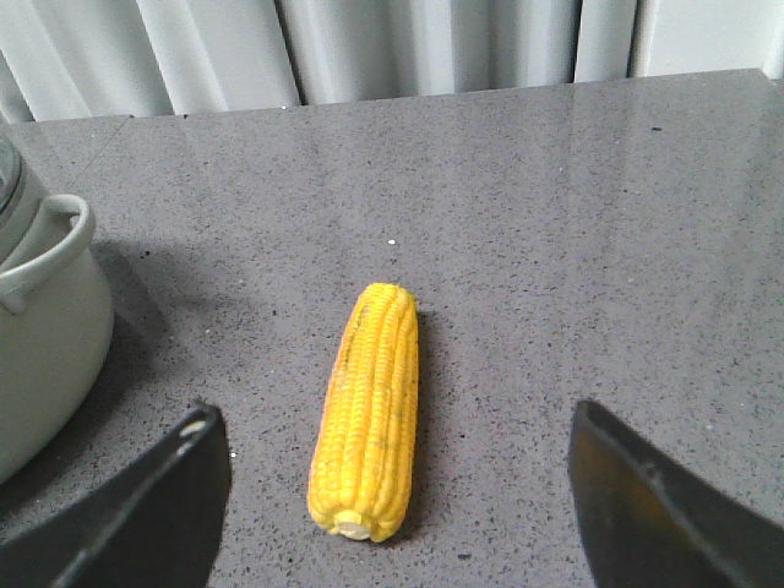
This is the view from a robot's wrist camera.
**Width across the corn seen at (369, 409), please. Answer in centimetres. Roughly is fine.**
5 cm

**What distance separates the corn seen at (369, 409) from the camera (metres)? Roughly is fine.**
0.30 m

